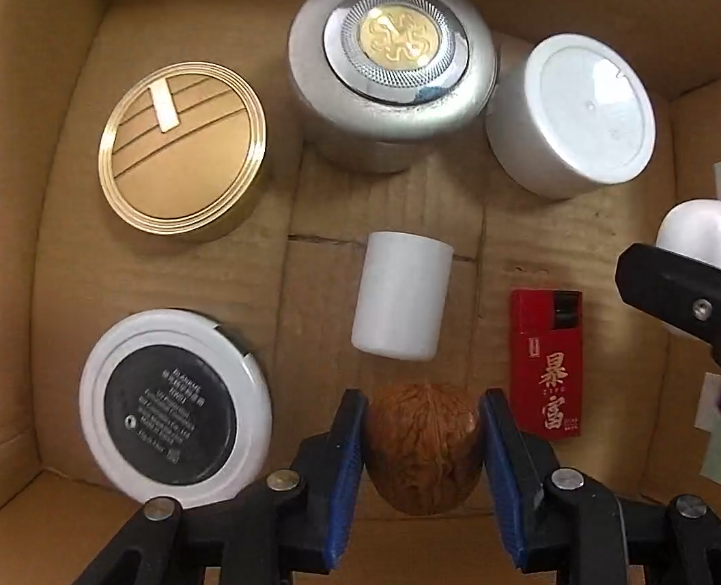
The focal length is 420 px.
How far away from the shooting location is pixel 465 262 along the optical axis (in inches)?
7.16

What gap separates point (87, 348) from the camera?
6.25 inches

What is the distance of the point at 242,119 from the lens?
13.8cm

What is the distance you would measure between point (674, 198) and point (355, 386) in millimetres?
204

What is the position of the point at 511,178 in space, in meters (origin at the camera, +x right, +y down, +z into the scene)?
(0.067, -0.052, 0.176)

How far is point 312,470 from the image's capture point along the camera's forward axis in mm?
81

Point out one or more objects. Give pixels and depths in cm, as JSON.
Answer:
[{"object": "walnut", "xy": [423, 455], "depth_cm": 9.7}]

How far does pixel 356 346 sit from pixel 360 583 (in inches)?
3.54

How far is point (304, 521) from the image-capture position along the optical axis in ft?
0.22

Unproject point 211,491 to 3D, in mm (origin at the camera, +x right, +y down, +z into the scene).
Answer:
(-58, 73, 137)

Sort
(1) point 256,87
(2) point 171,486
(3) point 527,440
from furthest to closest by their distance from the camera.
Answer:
(1) point 256,87 > (2) point 171,486 > (3) point 527,440

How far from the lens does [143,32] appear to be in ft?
0.51

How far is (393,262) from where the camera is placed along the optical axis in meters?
0.15

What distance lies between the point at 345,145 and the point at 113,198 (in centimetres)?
8.7

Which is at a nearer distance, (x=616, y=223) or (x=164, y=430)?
(x=164, y=430)

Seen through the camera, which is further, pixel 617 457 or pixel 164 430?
pixel 617 457

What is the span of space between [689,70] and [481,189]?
0.470 feet

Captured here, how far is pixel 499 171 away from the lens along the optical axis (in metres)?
0.18
